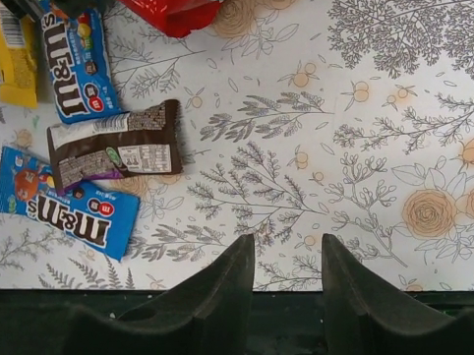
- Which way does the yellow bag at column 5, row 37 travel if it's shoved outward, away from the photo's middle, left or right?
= left
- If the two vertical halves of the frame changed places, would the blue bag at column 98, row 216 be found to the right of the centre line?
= yes
